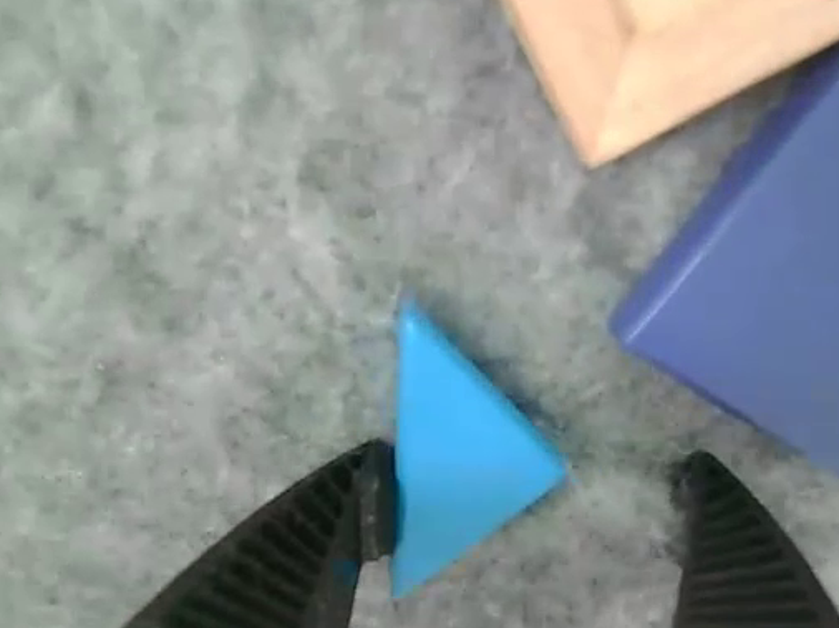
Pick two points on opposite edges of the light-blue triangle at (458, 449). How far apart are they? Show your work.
Actual size ≈ 2.4 cm
Endpoints: (396, 448), (558, 451)
Size in pixels = √((558 − 396)² + (451 − 448)²) = 162 px
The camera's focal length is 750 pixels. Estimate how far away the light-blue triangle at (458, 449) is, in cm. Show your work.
Depth = focal length × actual size ÷ size in pixels = 750 × 2.4 ÷ 162 = 11.1 cm
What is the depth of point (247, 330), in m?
0.11
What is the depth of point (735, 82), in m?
0.09
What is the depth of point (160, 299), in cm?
10.5
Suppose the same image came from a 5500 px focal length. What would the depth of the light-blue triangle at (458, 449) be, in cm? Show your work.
Depth = focal length × actual size ÷ size in pixels = 5500 × 2.4 ÷ 162 = 81.5 cm
